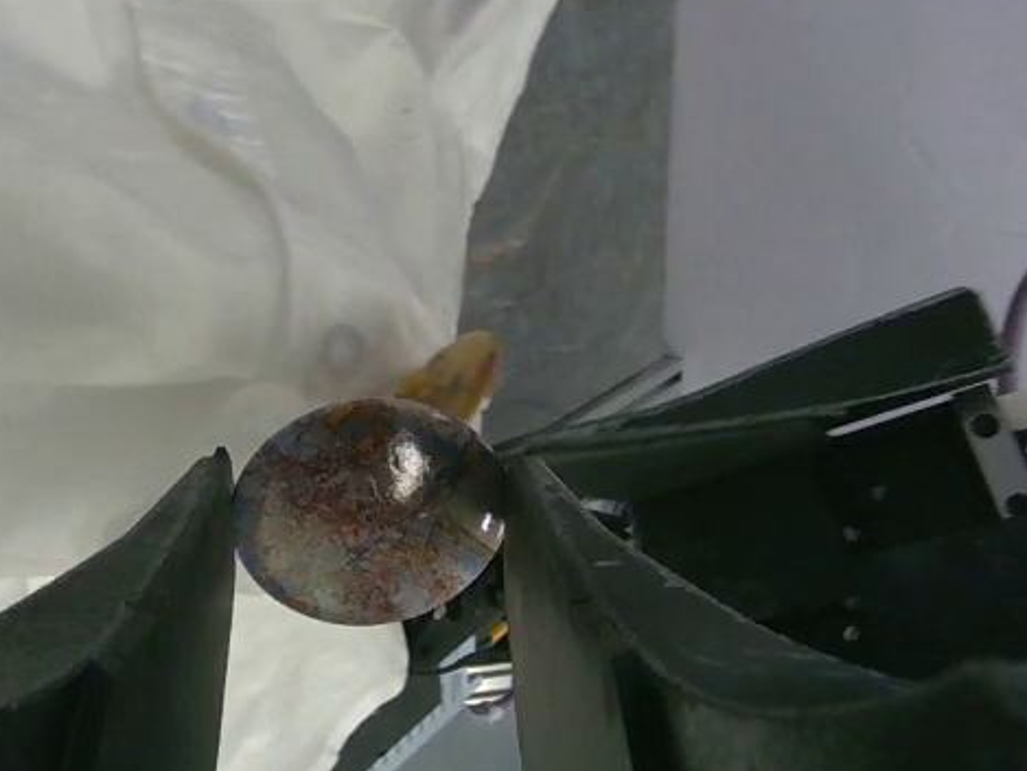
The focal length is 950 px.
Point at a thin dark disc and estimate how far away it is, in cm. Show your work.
Pixel: (373, 482)
Edge pixels: (368, 399), (368, 623)
Apparent size = 623 - 399 = 224 px
Actual size ≈ 3.6 cm
Distance = focal length × actual size / apparent size = 950 × 3.6 / 224 = 15.3 cm
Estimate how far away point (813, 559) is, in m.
0.226
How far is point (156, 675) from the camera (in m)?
0.089
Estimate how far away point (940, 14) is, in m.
0.616
